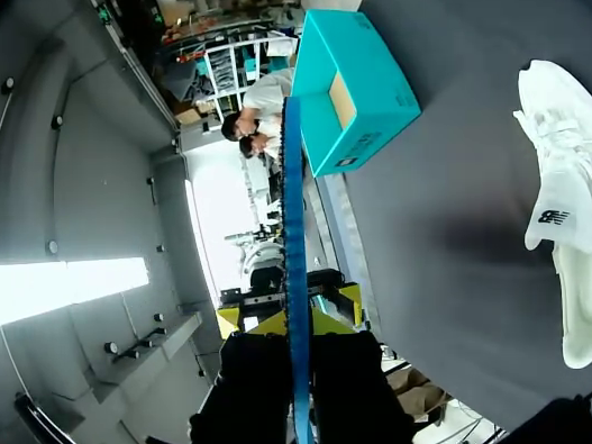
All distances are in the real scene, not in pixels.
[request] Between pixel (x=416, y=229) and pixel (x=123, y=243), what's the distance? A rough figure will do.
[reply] 4.0 meters
